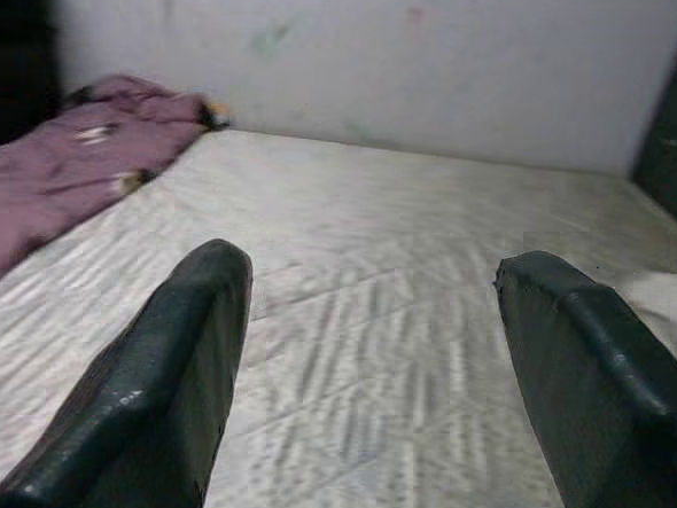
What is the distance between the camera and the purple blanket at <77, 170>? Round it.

About 110cm from the camera.

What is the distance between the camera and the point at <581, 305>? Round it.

About 7cm from the camera.

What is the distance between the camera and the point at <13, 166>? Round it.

About 111cm from the camera.

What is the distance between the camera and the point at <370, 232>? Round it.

About 100cm from the camera.

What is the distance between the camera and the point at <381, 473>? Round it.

About 52cm from the camera.

